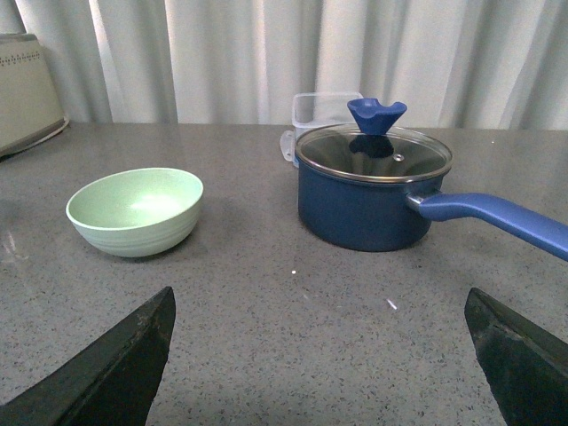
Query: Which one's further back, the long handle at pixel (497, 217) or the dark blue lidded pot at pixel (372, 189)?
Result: The dark blue lidded pot.
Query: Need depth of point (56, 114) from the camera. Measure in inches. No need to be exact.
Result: 29 inches.
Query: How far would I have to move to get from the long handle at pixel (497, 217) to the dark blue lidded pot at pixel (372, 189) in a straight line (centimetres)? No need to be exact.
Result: 11 centimetres.
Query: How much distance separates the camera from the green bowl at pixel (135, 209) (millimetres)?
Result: 426 millimetres.
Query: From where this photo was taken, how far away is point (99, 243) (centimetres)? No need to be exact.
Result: 33 centimetres.
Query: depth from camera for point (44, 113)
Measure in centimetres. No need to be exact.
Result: 70 centimetres.
